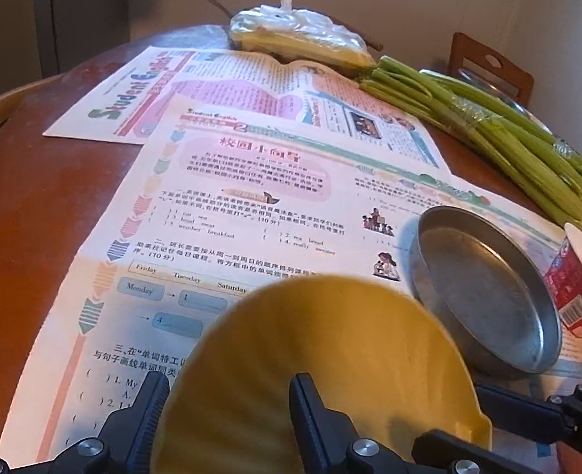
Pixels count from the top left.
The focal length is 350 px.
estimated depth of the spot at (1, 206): 16.7 cm
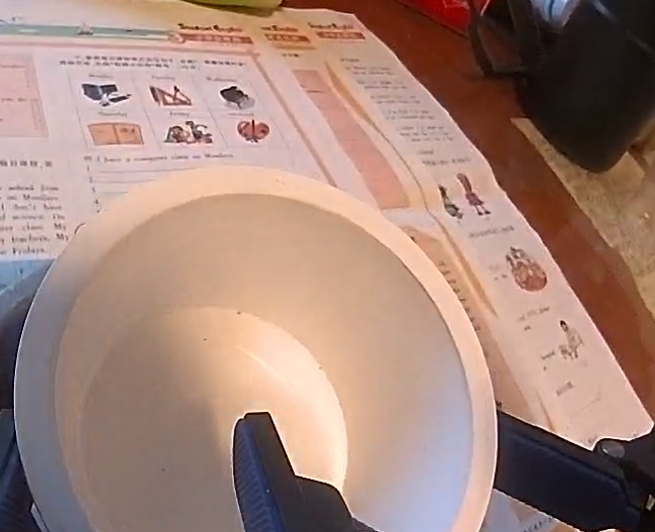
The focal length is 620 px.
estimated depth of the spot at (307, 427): 16.7 cm
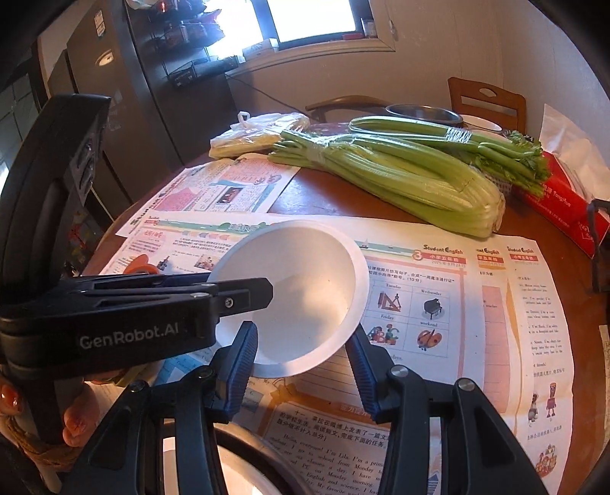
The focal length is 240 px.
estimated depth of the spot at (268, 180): 37.1 cm
